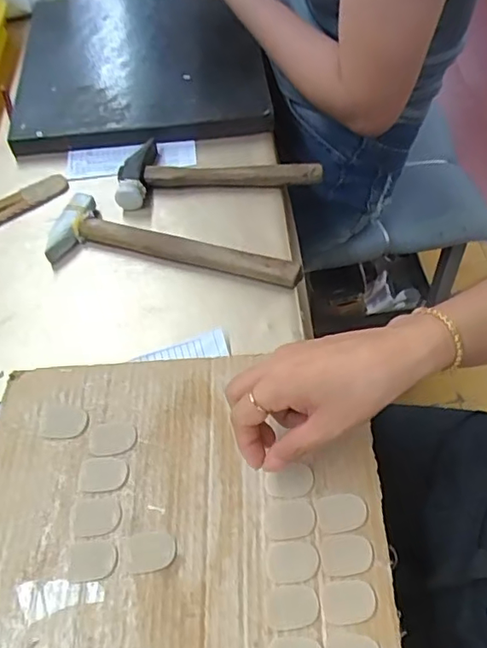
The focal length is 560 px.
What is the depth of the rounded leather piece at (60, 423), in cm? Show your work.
Opposite edges: (39, 423), (88, 423)
Physical size: about 3.8 cm
Apparent size = 88 - 39 = 49 px
Distance = focal length * physical size / apparent size = 560 * 3.8 / 49 = 43.4 cm
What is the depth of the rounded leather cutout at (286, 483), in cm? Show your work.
Opposite edges: (264, 485), (314, 478)
Physical size: about 3.6 cm
Apparent size = sqrt((314 - 264)^2 + (485 - 478)^2) = 50 px
Distance = focal length * physical size / apparent size = 560 * 3.6 / 50 = 40.3 cm
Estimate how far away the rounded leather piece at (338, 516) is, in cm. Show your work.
Opposite edges: (315, 512), (367, 512)
Physical size: about 3.7 cm
Apparent size = 367 - 315 = 52 px
Distance = focal length * physical size / apparent size = 560 * 3.7 / 52 = 39.8 cm
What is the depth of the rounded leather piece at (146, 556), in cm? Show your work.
Opposite edges: (123, 553), (176, 553)
Physical size: about 3.6 cm
Apparent size = 176 - 123 = 53 px
Distance = focal length * physical size / apparent size = 560 * 3.6 / 53 = 38.0 cm
